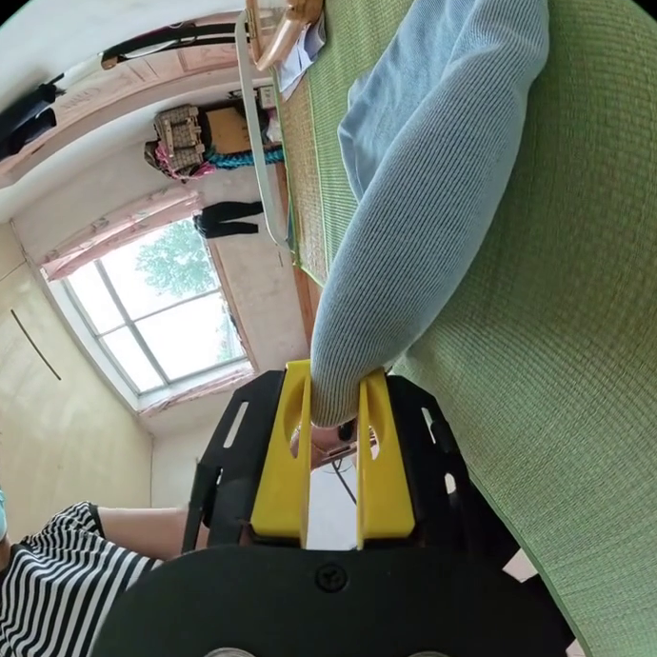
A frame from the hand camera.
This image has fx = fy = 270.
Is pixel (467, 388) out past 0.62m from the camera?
No
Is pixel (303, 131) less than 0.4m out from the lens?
No
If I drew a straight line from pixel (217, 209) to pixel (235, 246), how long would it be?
Around 0.52m
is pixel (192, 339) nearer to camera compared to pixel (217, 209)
No
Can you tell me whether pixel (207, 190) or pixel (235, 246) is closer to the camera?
Pixel (207, 190)
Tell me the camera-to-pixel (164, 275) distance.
Around 3.15m
